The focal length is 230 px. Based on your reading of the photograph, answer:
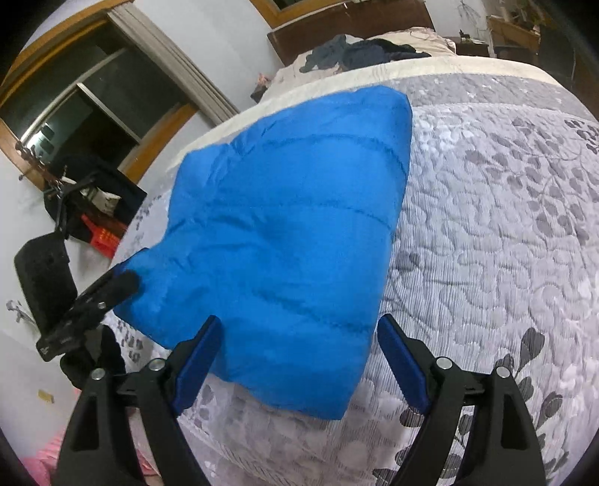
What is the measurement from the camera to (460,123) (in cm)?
21.0

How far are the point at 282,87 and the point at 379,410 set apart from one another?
220.9 cm

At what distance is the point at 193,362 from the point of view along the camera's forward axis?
0.257 ft

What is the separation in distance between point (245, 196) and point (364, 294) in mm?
107

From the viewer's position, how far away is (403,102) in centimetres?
18.5

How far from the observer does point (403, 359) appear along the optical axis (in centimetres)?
8.0

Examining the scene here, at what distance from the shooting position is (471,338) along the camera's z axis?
0.12m

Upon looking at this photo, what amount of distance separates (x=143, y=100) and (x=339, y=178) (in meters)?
2.20

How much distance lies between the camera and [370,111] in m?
0.16

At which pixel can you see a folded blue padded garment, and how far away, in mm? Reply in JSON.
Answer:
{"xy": [285, 239], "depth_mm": 137}

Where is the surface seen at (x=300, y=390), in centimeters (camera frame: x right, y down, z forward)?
(0.1, 7.2, 10.8)

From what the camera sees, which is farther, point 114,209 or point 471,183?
point 114,209

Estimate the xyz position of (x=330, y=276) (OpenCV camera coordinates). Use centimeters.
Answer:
(1.6, 1.1, 12.1)

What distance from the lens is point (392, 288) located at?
177 mm

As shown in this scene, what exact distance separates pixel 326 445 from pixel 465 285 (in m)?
0.17

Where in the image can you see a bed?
(505, 232)

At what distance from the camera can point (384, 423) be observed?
12.7cm

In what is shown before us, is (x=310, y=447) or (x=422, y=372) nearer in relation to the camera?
(x=422, y=372)

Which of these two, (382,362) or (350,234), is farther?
(382,362)
